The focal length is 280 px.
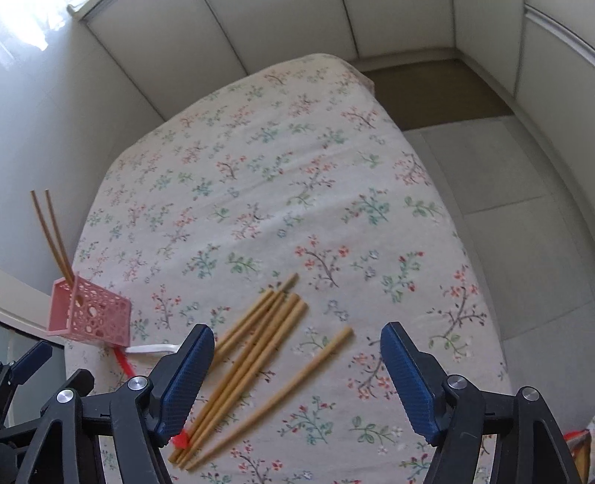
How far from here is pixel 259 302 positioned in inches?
10.44

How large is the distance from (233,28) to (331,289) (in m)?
0.876

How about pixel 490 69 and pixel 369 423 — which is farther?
pixel 490 69

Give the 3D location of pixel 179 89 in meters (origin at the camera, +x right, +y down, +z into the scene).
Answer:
(-0.441, -0.594, 0.826)

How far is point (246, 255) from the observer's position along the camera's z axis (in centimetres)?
29.9

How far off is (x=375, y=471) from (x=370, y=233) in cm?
22.1

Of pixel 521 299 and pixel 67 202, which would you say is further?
pixel 67 202

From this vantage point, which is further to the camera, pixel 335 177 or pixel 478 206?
pixel 478 206

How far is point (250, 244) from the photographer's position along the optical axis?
30.2 centimetres

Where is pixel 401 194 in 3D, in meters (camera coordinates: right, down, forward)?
(0.105, -0.059, 0.268)

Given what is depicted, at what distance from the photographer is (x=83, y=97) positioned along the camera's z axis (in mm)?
535

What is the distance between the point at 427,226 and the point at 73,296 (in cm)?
38.5

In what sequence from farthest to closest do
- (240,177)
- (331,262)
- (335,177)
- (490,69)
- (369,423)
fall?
(490,69)
(240,177)
(335,177)
(331,262)
(369,423)

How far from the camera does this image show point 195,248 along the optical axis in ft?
1.082

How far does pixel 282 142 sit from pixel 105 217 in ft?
1.251

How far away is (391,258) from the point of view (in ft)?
0.805

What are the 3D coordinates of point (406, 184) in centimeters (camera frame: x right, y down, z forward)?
(11.3, -7.0, 27.2)

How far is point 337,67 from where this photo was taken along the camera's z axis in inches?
16.03

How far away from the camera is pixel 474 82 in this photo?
0.703 m

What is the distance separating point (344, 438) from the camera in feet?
0.633

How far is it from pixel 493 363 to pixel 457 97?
2.853 feet

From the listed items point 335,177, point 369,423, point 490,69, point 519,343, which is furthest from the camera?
point 490,69

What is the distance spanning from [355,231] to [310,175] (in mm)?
98
